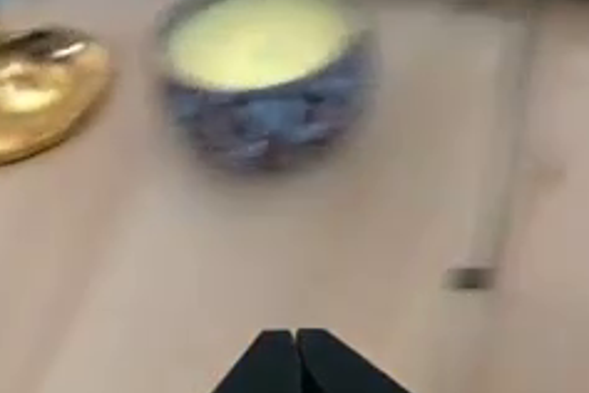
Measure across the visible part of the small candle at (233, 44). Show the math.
Real size ~ 4.9 cm
Edge pixels: (173, 60), (344, 17)
Size in the image = sqrt((344 - 173)**2 + (60 - 17)**2) = 176 px
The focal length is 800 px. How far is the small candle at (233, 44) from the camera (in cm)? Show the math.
Distance from the camera = focal length * real size / size in the image = 800 * 4.9 / 176 = 22.3 cm
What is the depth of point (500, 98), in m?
0.453
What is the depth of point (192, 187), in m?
0.237
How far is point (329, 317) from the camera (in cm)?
20.0
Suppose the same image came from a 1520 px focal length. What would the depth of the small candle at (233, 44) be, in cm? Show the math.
Distance from the camera = focal length * real size / size in the image = 1520 * 4.9 / 176 = 42.3 cm
